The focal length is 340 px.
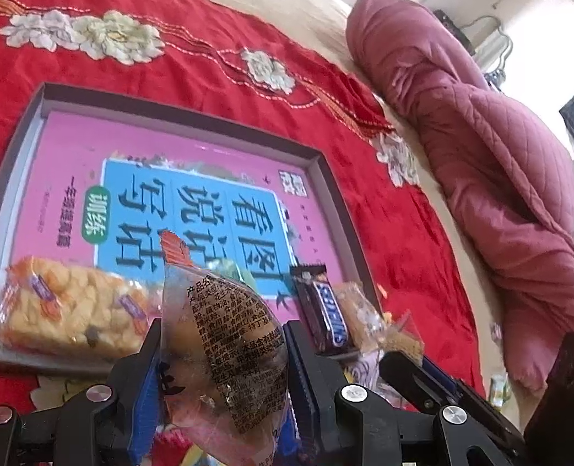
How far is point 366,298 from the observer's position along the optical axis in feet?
1.01

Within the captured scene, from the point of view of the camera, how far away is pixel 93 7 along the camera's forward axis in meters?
0.33

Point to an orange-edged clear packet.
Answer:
[227, 332]

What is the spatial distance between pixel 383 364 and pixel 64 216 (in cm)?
22.9

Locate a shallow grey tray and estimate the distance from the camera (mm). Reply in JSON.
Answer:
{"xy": [6, 171], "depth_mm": 166}

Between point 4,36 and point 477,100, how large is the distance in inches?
33.06

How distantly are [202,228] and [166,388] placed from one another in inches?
7.18

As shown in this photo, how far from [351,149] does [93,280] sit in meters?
0.41

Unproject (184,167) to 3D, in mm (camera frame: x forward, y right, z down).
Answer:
(291, -90, -59)

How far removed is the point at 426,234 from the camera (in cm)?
53.2

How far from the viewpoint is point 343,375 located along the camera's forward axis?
0.09m

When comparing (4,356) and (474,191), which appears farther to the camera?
(474,191)

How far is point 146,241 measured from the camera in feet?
0.76

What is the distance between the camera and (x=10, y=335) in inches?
4.79

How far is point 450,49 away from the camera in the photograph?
68.5cm

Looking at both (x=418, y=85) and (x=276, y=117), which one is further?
(x=418, y=85)

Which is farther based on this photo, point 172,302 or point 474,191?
point 474,191

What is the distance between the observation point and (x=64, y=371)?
0.436 feet

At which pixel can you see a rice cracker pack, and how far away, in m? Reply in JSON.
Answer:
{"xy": [71, 310], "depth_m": 0.147}

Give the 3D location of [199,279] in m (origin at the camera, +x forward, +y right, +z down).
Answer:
(0.101, -0.027, 0.014)
